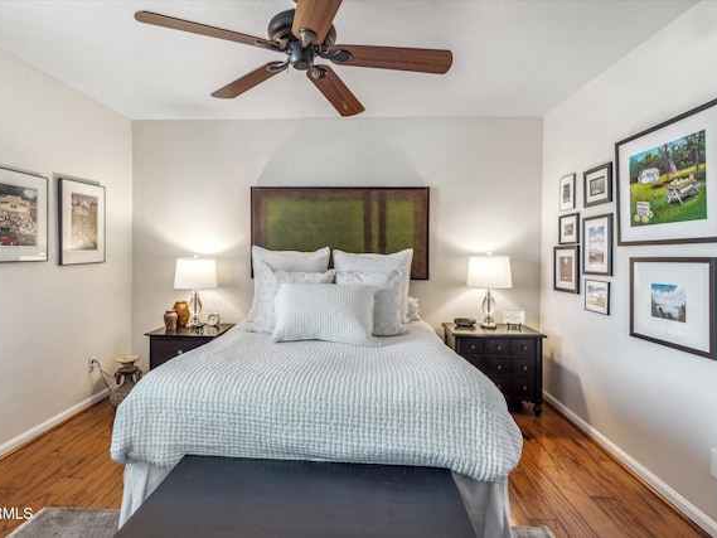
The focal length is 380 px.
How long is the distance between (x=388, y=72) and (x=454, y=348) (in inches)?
84.5

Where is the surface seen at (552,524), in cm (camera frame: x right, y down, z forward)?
(94, 125, 188)

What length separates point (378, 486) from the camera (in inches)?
55.5

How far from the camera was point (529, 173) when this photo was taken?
3.55m

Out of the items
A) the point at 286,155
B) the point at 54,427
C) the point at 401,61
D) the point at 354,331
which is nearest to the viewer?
the point at 401,61

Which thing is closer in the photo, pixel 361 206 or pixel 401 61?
pixel 401 61

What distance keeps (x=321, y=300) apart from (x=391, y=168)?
1739mm

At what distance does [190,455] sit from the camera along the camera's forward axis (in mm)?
1559

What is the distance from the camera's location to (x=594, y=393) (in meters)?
2.79

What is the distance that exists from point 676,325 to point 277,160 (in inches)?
125

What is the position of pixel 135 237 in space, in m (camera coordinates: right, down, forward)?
(-2.18, -0.31, 3.59)

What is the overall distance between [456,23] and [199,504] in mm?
2581

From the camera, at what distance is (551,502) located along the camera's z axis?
205 centimetres

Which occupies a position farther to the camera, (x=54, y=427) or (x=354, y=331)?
(x=54, y=427)

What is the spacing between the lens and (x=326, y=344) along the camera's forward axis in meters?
2.24

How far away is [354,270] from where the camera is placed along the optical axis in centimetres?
294

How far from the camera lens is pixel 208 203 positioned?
3568 mm

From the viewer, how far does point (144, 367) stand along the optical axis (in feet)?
11.7

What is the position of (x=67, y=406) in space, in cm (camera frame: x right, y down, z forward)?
(-229, 108, 287)

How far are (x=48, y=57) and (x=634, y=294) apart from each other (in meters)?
4.03

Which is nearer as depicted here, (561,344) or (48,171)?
(48,171)

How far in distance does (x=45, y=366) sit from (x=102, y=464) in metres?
0.94

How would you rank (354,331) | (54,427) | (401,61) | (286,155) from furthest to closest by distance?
(286,155) → (54,427) → (354,331) → (401,61)
